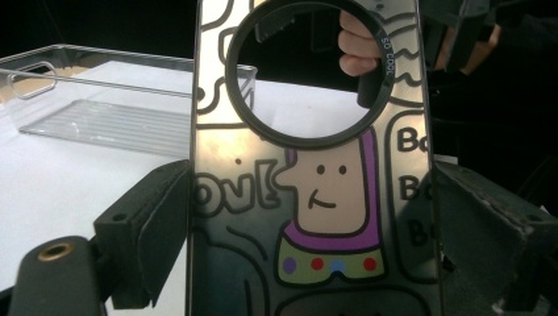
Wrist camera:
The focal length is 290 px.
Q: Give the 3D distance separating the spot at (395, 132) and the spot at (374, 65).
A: roughly 5.6 inches
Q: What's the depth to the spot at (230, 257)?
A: roughly 3.2 inches
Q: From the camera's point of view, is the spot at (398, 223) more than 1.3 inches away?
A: yep
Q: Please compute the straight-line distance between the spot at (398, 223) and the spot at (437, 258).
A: roughly 0.6 inches
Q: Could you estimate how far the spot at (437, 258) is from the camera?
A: roughly 3.2 inches
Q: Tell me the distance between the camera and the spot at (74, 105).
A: roughly 11.5 inches
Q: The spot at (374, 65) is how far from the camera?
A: roughly 8.3 inches
